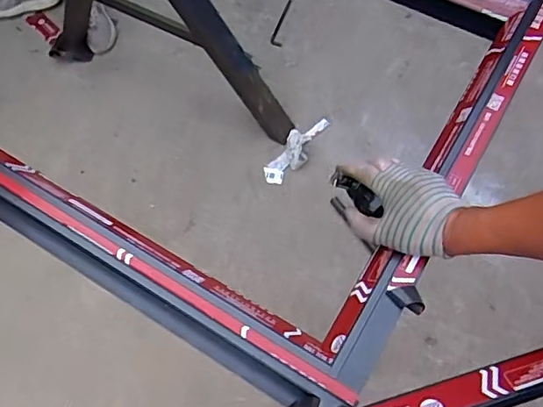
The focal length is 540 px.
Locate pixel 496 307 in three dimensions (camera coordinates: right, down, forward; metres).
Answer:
(0.595, 0.274, 1.413)

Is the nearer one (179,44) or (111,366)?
(111,366)

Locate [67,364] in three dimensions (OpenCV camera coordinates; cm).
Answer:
(-54.7, 43.1, 143.4)

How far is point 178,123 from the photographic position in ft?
5.687

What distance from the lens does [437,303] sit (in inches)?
55.98

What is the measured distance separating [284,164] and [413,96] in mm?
558

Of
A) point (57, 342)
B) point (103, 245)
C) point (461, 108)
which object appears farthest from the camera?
point (57, 342)

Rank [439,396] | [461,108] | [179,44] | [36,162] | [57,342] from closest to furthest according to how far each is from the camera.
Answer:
[439,396]
[461,108]
[57,342]
[36,162]
[179,44]

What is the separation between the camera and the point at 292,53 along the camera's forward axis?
1.830 metres

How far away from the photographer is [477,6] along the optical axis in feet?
2.760

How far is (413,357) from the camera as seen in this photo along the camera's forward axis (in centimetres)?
147.2

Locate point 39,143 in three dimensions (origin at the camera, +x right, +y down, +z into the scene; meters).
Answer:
(-0.728, -0.188, 1.679)

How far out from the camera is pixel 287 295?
5.526 ft

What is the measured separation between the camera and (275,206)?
1.632 m

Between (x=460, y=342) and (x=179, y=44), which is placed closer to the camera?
(x=460, y=342)

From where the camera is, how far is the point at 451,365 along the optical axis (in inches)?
56.82

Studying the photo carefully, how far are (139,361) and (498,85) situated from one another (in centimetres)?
114.7

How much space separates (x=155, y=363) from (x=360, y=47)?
1.214 m

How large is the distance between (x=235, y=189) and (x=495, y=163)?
810 millimetres

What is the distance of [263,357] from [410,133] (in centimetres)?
129.3

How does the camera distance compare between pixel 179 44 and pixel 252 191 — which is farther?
pixel 179 44

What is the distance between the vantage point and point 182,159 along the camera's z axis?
170.6cm

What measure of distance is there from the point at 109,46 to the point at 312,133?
815mm
